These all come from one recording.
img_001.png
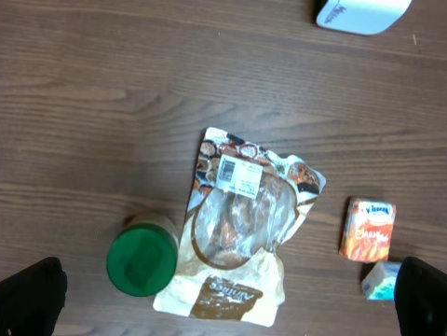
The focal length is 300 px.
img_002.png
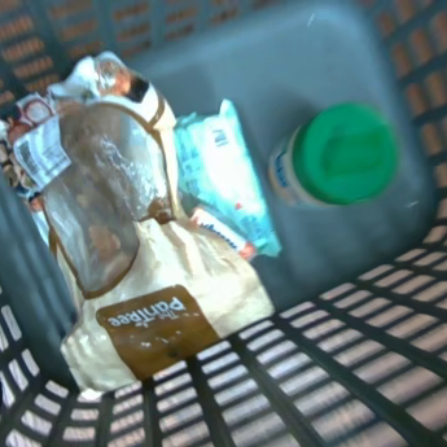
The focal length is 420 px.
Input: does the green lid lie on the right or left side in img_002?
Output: Right.
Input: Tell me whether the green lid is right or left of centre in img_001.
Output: Left.
